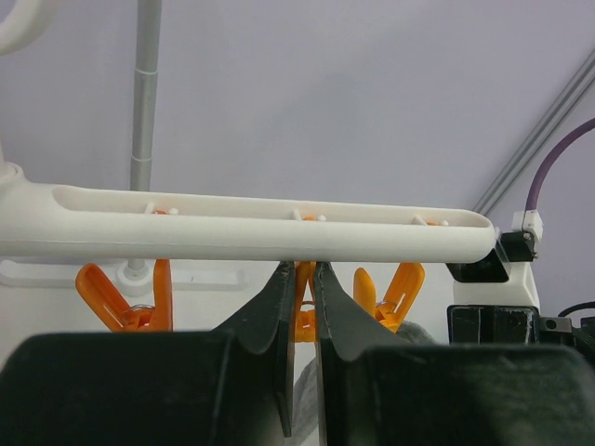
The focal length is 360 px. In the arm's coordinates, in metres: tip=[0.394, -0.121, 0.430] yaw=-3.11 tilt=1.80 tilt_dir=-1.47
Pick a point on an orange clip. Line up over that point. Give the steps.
Orange clip: at (98, 292)
Spot straight below the gripper: (304, 270)
Offset right in the picture ≈ -0.075 m
Offset up in the picture ≈ -0.019 m
Picture right, in the arm's axes = (cos(yaw), sin(yaw)) = (cos(-3.11), sin(-3.11)) = (-1.000, -0.032)
Picture up, in the arm's axes = (-sin(yaw), cos(yaw)) = (0.032, -1.000)
Move = offset right × picture right + offset up × picture up = -0.075 × (-1.000, -0.032) + (-0.019) × (0.032, -1.000) = (0.074, 0.021) m
Target = tip + move = (0.394, -0.121) + (0.074, 0.021) = (0.468, -0.100) m
Distance to move = √(0.074² + 0.021²) = 0.077 m
Lined up before the move (within 0.02 m)? 0.077 ≥ 0.02, so no
